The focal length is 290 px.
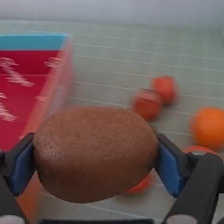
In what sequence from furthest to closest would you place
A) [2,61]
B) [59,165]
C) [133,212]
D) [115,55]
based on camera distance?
1. [115,55]
2. [2,61]
3. [133,212]
4. [59,165]

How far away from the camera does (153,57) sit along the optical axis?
0.413m

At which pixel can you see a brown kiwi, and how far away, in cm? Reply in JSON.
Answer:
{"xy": [96, 145], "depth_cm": 10.7}

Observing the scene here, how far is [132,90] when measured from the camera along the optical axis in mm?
351

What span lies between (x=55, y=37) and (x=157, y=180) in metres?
0.204

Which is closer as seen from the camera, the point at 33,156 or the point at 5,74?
the point at 33,156

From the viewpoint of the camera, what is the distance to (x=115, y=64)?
1.310 ft

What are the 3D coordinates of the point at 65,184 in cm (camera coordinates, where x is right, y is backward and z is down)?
(-1.7, -10.8, 2.8)

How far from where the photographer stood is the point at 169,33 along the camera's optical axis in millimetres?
475

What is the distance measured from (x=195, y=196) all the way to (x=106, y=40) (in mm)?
413

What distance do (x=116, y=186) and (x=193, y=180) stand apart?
0.039 meters

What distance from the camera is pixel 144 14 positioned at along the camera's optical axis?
52.4 centimetres

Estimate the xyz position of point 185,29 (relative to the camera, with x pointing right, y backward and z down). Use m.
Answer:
(0.131, -0.489, -0.142)

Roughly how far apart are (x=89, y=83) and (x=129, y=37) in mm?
146

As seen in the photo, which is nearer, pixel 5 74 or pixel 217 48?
pixel 5 74

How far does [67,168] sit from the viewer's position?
0.105 meters

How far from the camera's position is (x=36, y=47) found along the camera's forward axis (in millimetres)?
348

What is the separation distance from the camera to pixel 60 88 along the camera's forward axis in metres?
0.300
